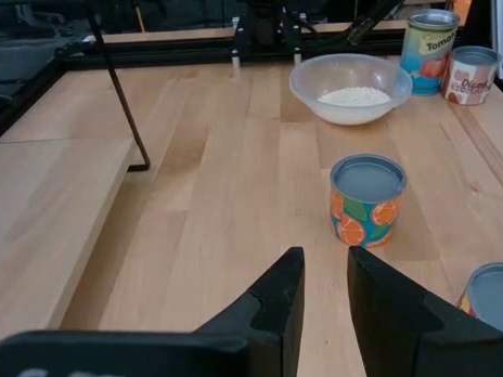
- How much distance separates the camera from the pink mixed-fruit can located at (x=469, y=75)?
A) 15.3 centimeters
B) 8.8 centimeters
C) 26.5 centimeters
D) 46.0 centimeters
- D
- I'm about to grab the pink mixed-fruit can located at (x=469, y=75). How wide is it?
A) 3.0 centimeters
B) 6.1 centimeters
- B
